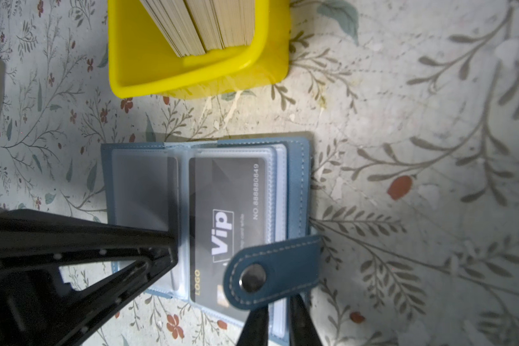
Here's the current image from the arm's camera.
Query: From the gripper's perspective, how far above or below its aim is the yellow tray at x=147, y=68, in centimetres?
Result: up by 8.9 centimetres
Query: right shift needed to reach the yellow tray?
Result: no
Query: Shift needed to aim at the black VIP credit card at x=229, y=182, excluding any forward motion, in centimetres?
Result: left by 2.7 centimetres; up by 3.9 centimetres
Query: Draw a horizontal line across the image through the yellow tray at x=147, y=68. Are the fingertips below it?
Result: yes
